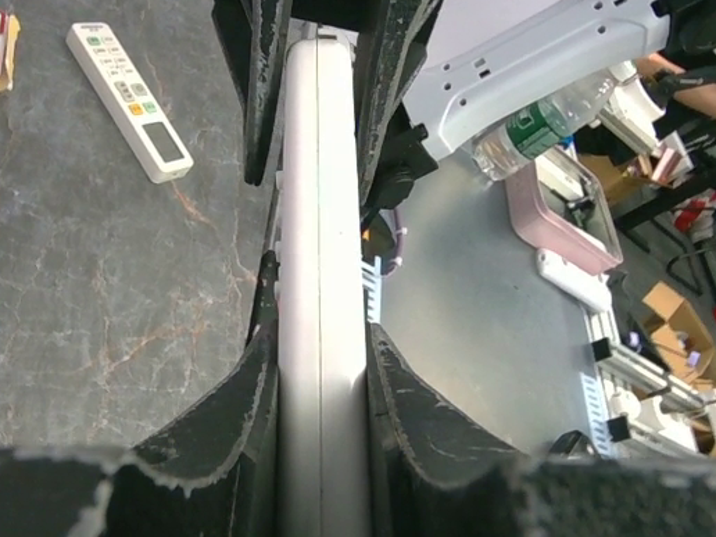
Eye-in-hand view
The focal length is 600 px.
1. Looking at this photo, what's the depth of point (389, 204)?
Its depth is about 52.9 centimetres.
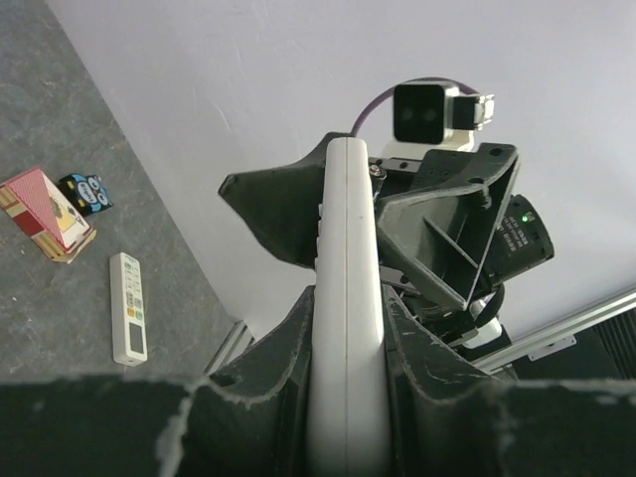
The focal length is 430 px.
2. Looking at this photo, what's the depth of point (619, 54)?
Its depth is about 72.3 centimetres.
